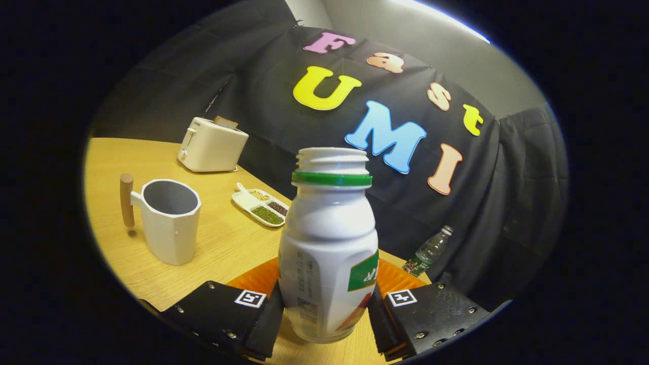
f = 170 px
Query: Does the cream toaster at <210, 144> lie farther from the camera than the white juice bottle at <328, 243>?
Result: Yes.
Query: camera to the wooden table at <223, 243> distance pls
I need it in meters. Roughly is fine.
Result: 0.21
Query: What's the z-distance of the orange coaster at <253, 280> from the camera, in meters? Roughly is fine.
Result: 0.08
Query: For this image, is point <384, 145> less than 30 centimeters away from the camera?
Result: No.
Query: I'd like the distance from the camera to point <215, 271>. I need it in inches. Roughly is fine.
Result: 6
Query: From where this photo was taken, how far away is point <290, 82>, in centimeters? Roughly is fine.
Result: 63
